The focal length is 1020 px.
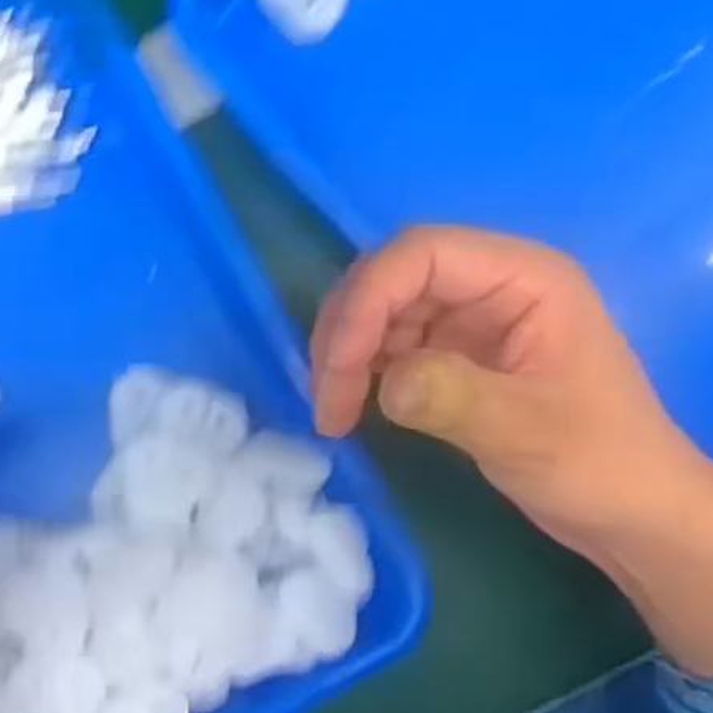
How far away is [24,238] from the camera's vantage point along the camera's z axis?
16.62 inches

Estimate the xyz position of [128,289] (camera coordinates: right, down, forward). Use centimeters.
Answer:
(-9.9, -2.9, 43.3)

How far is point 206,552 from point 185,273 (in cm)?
12.1

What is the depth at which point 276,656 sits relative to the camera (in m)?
0.404

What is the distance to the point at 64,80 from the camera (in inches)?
16.74

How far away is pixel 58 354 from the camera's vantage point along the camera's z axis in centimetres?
43.2

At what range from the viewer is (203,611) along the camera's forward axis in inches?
15.39

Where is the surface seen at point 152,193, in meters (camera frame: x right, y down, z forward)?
(-0.087, -0.068, 0.427)

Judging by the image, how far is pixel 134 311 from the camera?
0.435 m

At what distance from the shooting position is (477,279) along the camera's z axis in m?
0.314

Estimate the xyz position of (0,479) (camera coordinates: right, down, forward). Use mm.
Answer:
(-155, 53, 422)

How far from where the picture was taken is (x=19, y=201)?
0.419 meters

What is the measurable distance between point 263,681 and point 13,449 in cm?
14.7

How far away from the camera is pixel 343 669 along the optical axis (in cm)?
41.4
